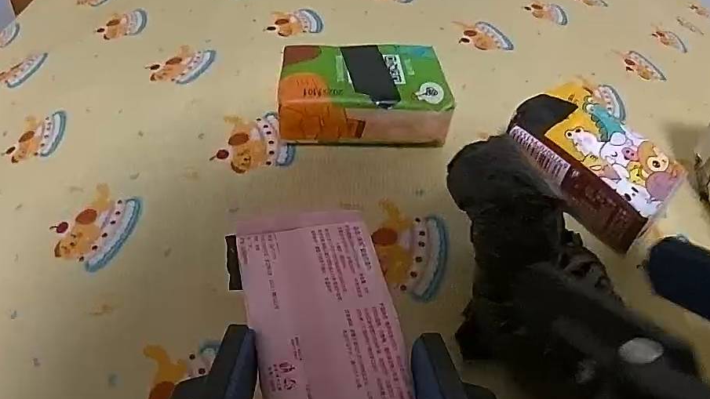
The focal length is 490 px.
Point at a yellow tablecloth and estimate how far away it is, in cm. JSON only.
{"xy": [51, 281], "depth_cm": 15.8}
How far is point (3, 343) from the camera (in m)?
0.140
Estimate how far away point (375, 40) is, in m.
0.271
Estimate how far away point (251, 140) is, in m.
0.209
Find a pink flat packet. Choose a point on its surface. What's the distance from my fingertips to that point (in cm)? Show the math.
Where the fingertips would meet: pixel (329, 343), depth ≈ 13.1 cm
Pink flat packet: pixel (333, 335), depth ≈ 12.2 cm
Ahead = object depth - fingertip depth = 12.2 - 13.1 = -0.9 cm
Right of the fingertips ≈ 0.1 cm
Down from the fingertips ≈ -0.4 cm
Total distance = √(ahead² + right² + down²) = √((-0.9)² + 0.1² + (-0.4)²) = 1.0 cm
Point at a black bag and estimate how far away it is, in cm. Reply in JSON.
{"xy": [506, 218], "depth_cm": 12.5}
